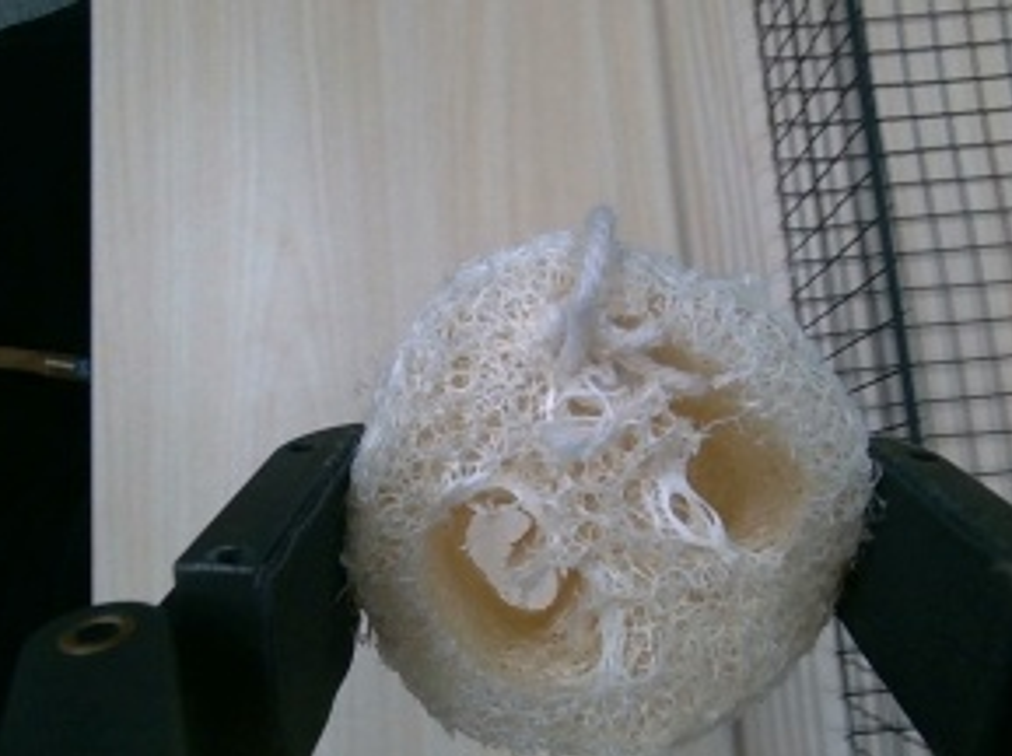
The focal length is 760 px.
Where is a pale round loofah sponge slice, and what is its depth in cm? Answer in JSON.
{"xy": [611, 491], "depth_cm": 7.2}
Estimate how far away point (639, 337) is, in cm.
7.0
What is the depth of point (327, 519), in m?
0.08
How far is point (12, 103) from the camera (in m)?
0.37
